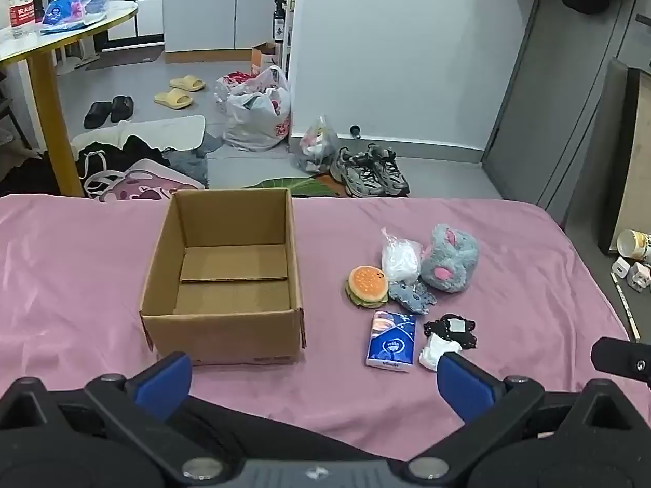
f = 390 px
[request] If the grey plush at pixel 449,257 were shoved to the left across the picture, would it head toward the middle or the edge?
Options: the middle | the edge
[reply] the middle
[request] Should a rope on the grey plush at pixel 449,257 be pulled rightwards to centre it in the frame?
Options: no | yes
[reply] no
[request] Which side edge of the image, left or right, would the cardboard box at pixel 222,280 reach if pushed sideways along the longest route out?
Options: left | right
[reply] right
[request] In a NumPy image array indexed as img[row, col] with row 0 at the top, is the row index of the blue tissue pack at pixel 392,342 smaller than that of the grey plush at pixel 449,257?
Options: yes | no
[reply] no
